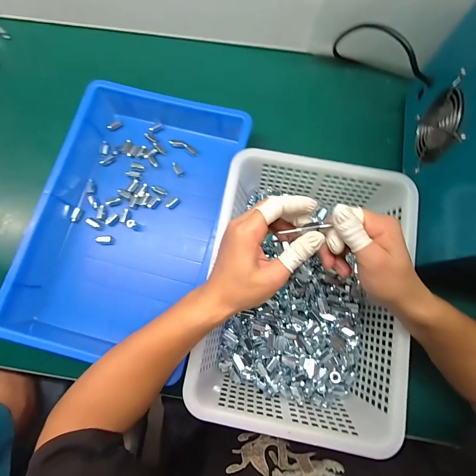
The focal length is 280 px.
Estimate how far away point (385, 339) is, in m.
0.32
